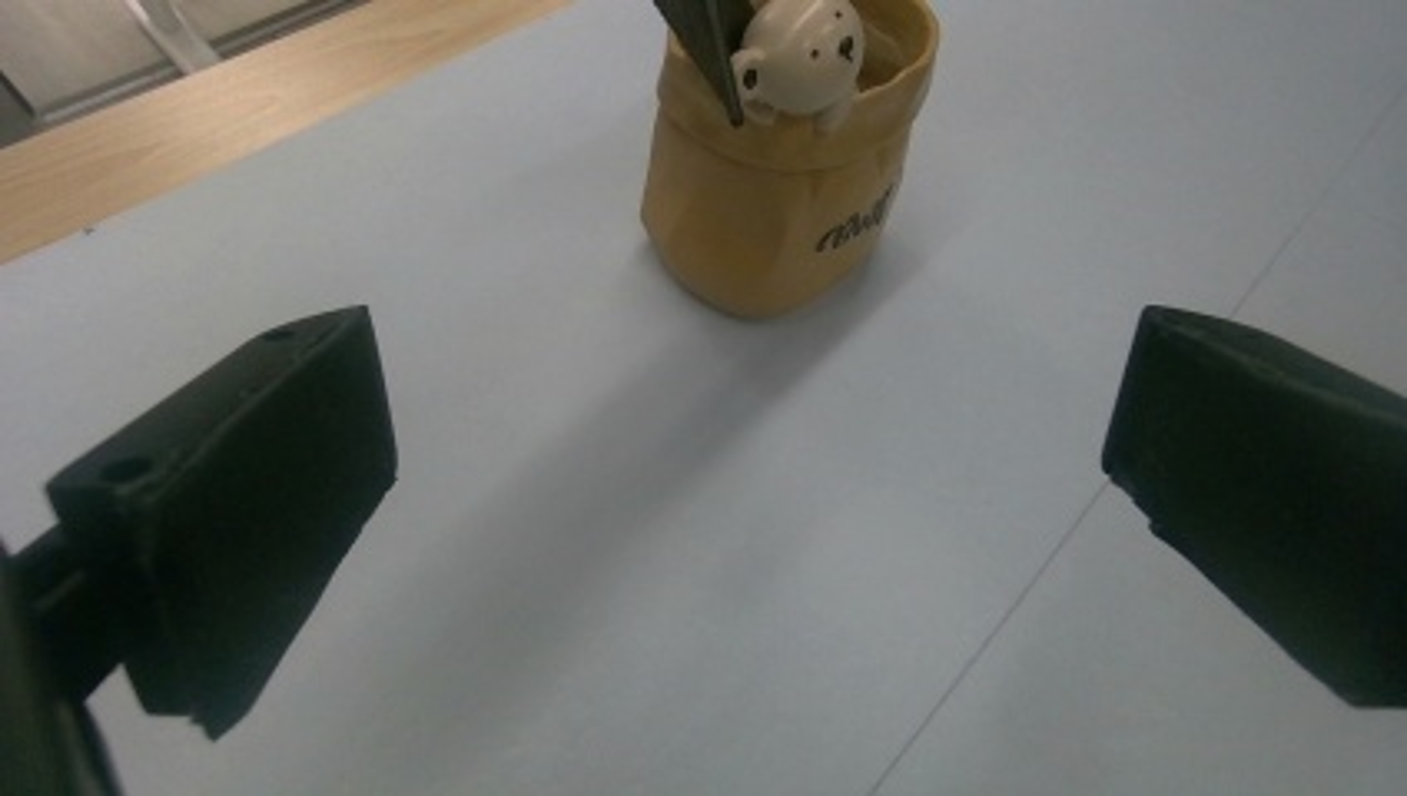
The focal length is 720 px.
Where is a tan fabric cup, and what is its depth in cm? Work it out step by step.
Pixel: (768, 197)
Endpoints: (655, 134), (901, 168)
Apparent span = √((901 − 655)² + (168 − 134)²) = 248 px
Real span ≈ 7.3 cm
Depth = focal length × real span / apparent span = 720 × 7.3 / 248 = 21.2 cm
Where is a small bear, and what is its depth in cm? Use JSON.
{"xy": [798, 58], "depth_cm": 15.4}
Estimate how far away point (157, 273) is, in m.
0.24
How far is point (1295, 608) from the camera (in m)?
0.07
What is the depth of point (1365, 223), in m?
0.28
